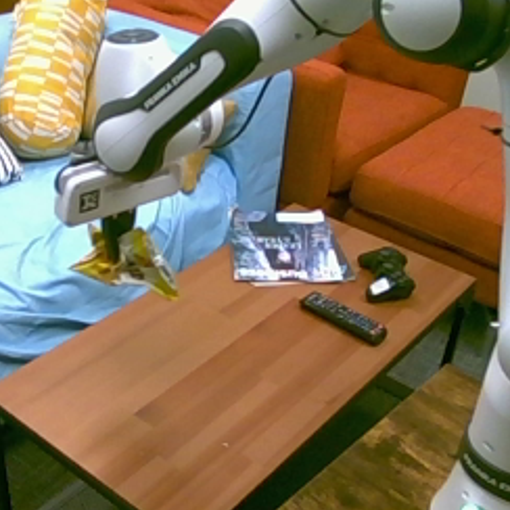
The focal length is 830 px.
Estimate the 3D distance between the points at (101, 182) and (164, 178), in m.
0.11
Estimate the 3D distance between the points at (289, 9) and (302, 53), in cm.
5.0
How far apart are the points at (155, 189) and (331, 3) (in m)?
0.45
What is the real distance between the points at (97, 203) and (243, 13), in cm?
37.5
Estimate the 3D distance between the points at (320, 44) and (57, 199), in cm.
42.1
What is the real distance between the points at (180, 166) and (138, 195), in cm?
7.3
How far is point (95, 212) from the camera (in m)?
1.14
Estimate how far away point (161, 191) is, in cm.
119.0
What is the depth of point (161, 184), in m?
1.18
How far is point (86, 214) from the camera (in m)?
1.13
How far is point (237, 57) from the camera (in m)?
0.83
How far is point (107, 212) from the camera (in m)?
1.15
